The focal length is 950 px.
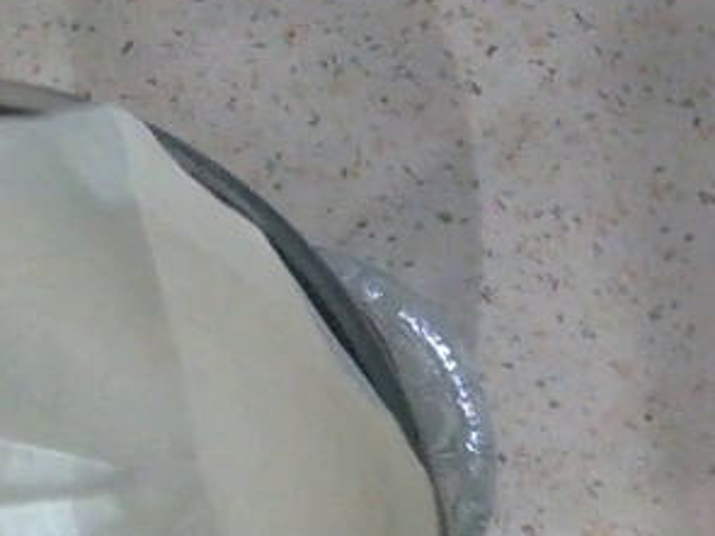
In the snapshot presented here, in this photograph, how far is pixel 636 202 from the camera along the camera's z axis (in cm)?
25.3

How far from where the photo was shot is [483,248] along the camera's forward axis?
25.9 centimetres

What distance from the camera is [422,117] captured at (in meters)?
0.265

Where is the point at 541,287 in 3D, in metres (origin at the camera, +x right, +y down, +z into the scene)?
(0.050, 0.005, 0.255)

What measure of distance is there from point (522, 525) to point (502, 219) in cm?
8.3

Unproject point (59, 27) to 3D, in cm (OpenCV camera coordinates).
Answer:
(-8.6, -6.9, 28.5)

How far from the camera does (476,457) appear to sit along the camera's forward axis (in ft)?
0.829

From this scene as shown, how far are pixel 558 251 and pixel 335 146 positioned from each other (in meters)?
0.068

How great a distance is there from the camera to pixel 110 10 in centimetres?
28.4

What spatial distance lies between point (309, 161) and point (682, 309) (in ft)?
0.362

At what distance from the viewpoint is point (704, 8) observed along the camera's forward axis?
256 mm

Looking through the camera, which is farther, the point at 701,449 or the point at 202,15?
the point at 202,15

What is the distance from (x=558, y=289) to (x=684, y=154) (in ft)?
0.166

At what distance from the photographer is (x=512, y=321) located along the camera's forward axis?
10.05 inches

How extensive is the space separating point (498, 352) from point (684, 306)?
52 mm

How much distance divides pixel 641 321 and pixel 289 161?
0.350 ft

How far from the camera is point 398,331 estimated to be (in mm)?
260

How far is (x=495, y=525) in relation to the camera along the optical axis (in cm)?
25.0

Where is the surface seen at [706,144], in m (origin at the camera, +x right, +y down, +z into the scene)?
(0.095, -0.034, 0.252)

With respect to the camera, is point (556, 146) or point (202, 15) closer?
point (556, 146)

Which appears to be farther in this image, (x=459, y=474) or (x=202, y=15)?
(x=202, y=15)
